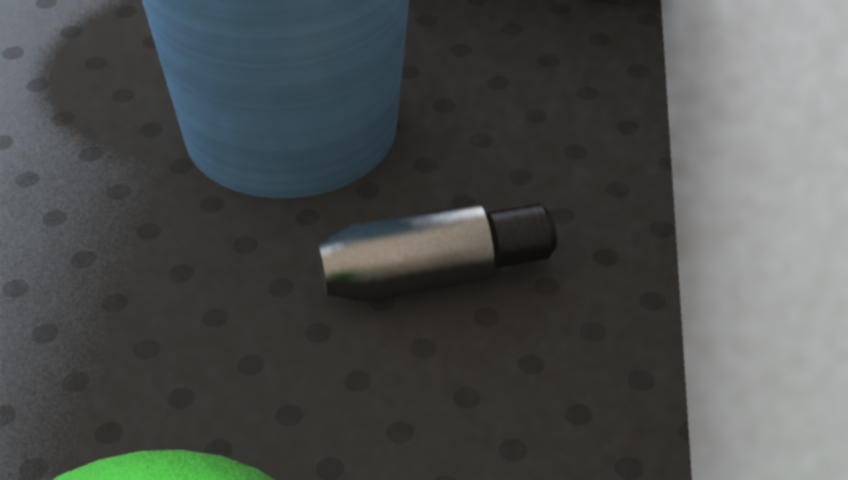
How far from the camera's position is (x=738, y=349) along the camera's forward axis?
0.22 meters

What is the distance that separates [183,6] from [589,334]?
0.10 meters

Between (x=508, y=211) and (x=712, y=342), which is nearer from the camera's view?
(x=712, y=342)

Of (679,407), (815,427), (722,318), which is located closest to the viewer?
(815,427)

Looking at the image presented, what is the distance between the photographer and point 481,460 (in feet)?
0.90

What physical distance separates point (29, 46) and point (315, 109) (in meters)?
0.10

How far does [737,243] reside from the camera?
0.745ft

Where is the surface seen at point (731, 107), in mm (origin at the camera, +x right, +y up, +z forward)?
(49, 21, 240)

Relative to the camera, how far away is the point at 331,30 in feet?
0.96

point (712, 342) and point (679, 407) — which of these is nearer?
point (712, 342)

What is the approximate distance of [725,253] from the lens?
240 mm

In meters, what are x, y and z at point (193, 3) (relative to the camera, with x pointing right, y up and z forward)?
(-0.044, 0.045, 0.288)

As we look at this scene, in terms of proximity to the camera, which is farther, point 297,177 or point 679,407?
point 297,177

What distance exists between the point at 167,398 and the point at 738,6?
12.8 centimetres

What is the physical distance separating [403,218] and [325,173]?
0.03 metres

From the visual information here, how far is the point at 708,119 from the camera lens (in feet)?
0.88

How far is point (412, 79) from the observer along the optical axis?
1.164 ft

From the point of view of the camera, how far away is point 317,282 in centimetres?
30.7

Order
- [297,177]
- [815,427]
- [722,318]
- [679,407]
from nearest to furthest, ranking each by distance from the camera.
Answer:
[815,427] < [722,318] < [679,407] < [297,177]

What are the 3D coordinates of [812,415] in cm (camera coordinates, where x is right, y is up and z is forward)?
(4.2, -1.9, 16.5)

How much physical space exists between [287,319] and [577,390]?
5.9cm

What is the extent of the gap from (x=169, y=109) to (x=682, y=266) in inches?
4.90

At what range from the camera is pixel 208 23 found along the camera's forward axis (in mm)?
290
